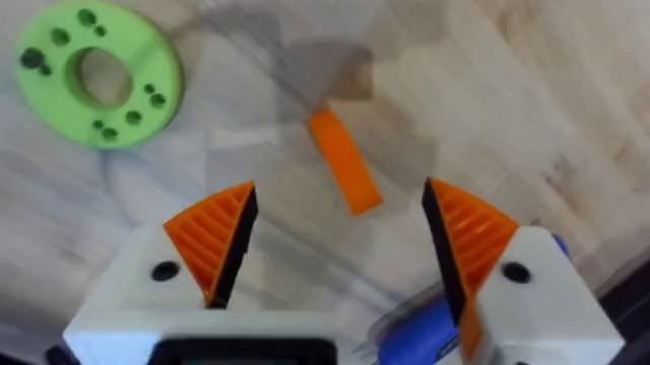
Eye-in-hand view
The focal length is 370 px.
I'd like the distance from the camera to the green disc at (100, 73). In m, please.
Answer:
0.236 m
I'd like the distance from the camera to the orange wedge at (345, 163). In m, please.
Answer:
0.220 m
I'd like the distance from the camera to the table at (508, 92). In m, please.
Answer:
0.302 m
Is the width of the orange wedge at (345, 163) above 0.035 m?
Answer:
no
